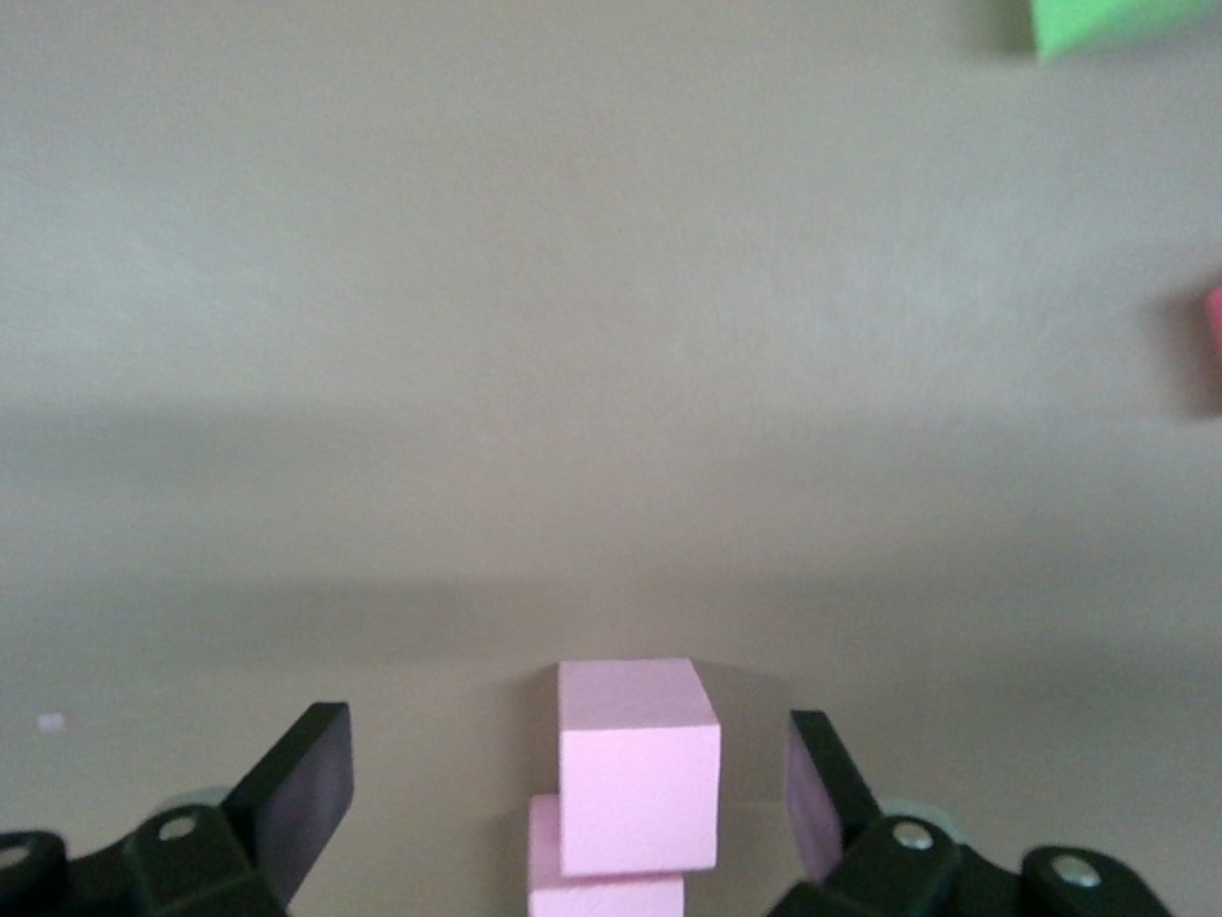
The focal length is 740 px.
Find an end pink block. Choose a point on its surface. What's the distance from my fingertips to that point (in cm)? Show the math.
Where the fingertips would meet: pixel (570, 746), depth ~ 16.4 cm
End pink block: pixel (638, 765), depth ~ 25.8 cm
Ahead = object depth - fingertip depth = 25.8 - 16.4 = 9.4 cm
Right of the fingertips ~ 1.8 cm
Down from the fingertips ~ 4.2 cm
Distance = sqrt(ahead**2 + right**2 + down**2) = sqrt(9.4**2 + 1.8**2 + 4.2**2) = 10.5 cm
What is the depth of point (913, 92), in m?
0.30
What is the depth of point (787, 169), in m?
0.30
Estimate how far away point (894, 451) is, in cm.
32.0
